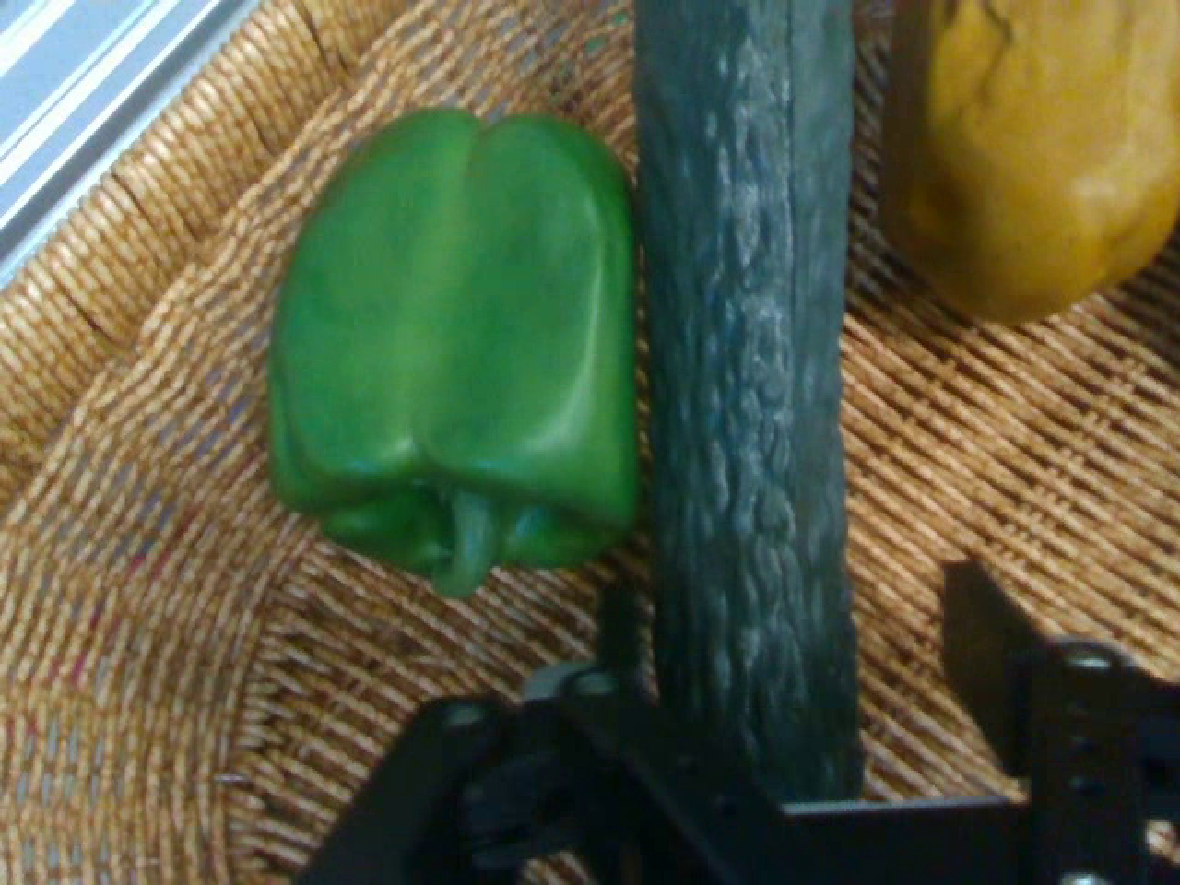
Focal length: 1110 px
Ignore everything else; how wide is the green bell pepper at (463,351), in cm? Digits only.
6.2
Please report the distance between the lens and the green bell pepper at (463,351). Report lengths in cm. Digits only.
18.7
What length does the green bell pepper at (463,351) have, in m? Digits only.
0.091
